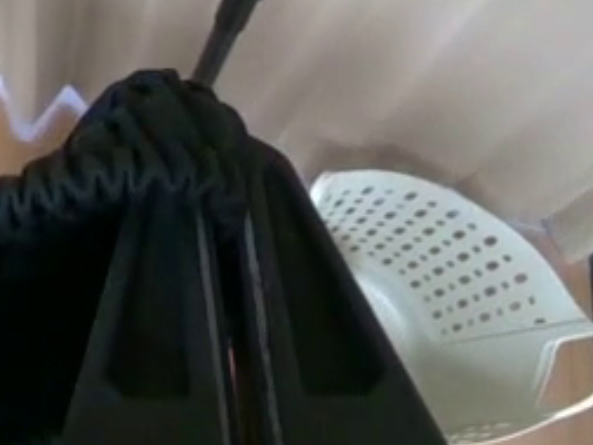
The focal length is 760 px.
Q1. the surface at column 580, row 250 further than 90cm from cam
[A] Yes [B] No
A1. [A] Yes

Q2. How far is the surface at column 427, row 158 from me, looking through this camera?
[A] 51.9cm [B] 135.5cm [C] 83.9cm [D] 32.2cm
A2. [B] 135.5cm

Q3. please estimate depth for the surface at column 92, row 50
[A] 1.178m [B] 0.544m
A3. [A] 1.178m

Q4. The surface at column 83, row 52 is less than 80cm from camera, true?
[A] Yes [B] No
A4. [B] No

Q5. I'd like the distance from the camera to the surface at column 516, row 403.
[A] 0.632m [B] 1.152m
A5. [B] 1.152m

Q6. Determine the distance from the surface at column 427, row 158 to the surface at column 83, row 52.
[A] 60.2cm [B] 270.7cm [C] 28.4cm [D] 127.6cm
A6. [A] 60.2cm

